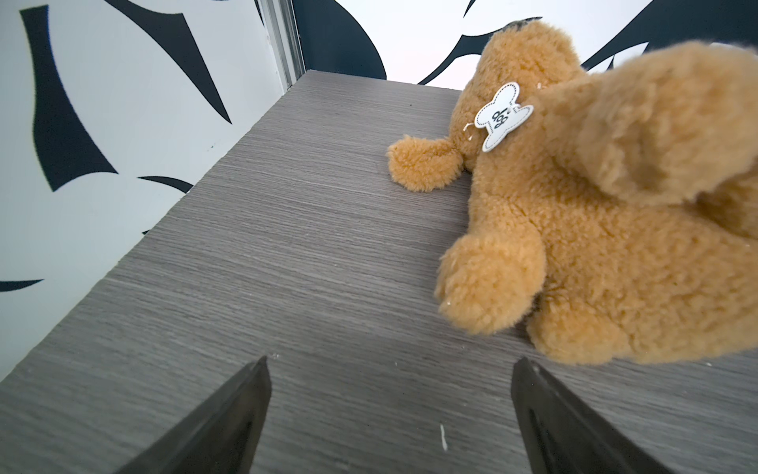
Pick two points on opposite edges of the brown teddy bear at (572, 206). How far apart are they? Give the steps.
Physical size ≈ 19.3 cm
Opposite edges: (572, 46), (572, 364)
Apparent size = 364 - 46 = 318 px
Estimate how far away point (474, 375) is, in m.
0.153
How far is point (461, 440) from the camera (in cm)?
13.4
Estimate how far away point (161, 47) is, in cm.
25.3
